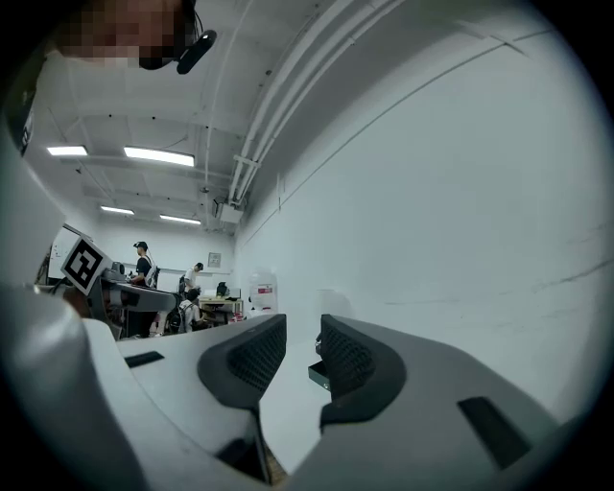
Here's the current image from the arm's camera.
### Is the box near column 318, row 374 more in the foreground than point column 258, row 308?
Yes

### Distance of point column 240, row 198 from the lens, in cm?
288.6

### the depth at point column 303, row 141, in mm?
1645

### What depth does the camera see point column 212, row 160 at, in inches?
106.4

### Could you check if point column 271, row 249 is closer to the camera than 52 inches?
No

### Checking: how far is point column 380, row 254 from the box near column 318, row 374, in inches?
24.7

